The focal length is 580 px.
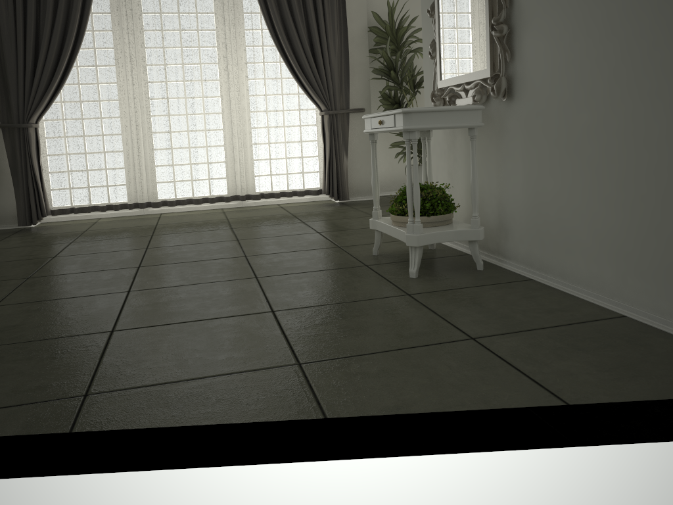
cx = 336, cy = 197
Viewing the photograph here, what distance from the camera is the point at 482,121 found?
2778 mm

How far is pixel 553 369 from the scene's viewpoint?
165cm

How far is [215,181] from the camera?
5791 mm

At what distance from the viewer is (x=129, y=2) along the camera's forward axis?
542 cm

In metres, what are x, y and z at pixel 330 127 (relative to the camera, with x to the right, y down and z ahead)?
(-0.06, -0.69, 5.73)

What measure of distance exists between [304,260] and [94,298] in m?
1.13

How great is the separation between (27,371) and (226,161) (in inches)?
157

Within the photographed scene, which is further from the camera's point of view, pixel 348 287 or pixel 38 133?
pixel 38 133

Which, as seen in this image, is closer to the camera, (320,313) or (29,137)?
(320,313)

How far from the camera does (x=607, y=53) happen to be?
2.10 metres

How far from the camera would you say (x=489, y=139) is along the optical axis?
9.78 ft

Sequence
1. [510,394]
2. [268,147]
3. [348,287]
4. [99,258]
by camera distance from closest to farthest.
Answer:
1. [510,394]
2. [348,287]
3. [99,258]
4. [268,147]

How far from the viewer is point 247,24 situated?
18.7ft

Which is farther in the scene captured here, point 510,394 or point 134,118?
point 134,118

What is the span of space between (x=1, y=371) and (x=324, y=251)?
6.45 ft

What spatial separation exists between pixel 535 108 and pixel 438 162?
1091 millimetres

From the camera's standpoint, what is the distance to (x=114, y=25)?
5.45 metres

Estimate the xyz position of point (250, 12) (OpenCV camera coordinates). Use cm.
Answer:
(-85, -182, 569)

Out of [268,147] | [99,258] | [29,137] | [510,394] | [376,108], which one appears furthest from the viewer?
[376,108]

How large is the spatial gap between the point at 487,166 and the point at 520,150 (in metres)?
0.33

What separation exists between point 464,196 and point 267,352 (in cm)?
178

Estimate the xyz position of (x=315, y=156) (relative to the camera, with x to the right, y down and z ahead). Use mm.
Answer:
(-212, -418, 5947)

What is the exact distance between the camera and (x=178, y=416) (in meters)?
1.49
